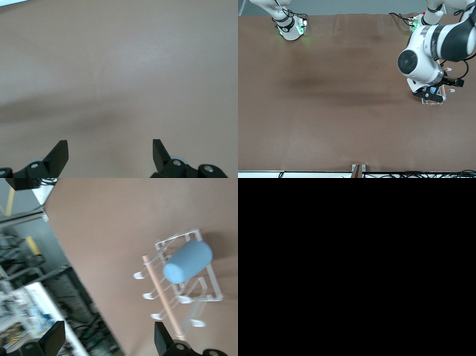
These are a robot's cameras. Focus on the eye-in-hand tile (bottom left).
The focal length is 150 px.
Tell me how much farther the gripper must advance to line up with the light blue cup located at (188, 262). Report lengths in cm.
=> Approx. 16.8 cm
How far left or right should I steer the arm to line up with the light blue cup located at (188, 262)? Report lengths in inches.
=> 6.2 in to the right
